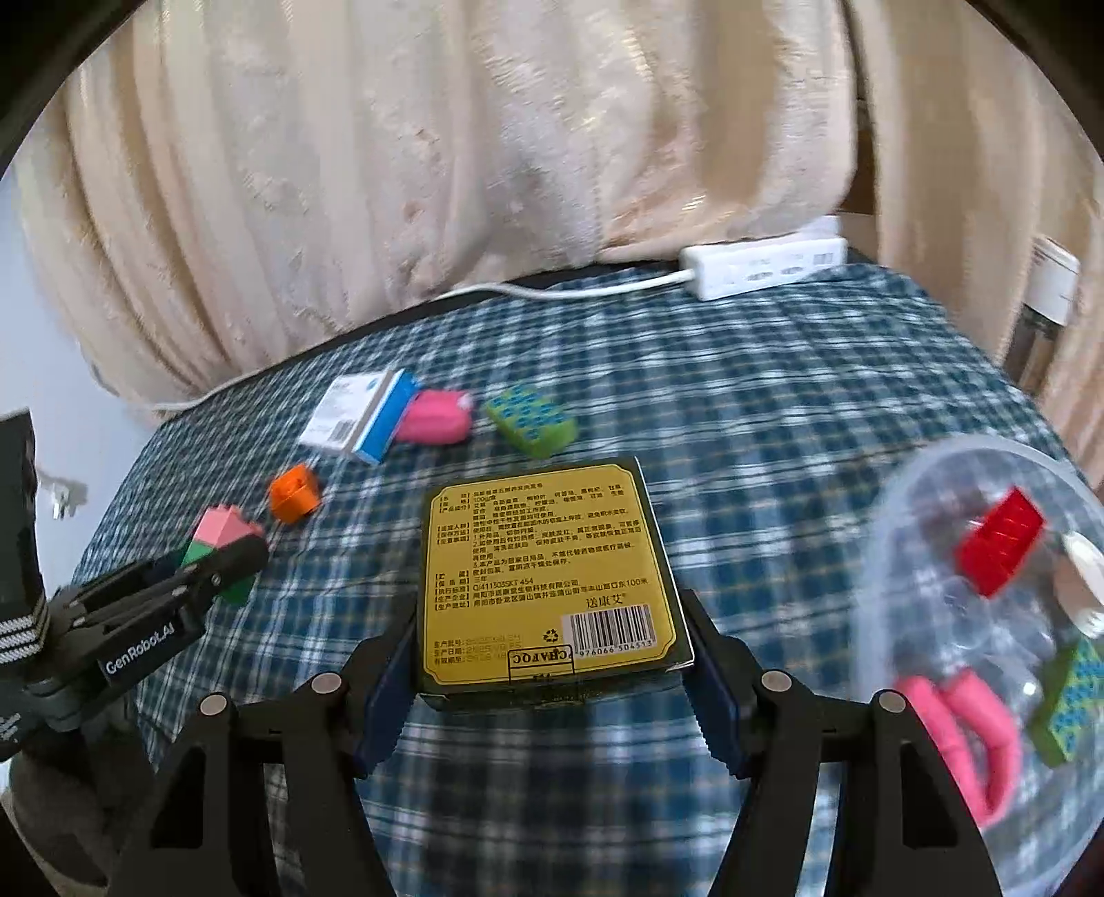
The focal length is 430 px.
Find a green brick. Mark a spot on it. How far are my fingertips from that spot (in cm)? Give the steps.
Where the fingertips would meet: at (558, 602), depth ≈ 12.9 cm
Green brick: at (535, 425), depth ≈ 24.3 cm
Ahead = object depth - fingertip depth = 24.3 - 12.9 = 11.4 cm
Right of the fingertips ≈ -1.3 cm
Down from the fingertips ≈ -7.1 cm
Straight-line distance = sqrt(ahead^2 + right^2 + down^2) = sqrt(11.4^2 + (-1.3)^2 + (-7.1)^2) = 13.5 cm
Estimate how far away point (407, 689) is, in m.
0.09
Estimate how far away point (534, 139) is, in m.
0.26
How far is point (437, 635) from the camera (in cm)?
9.5
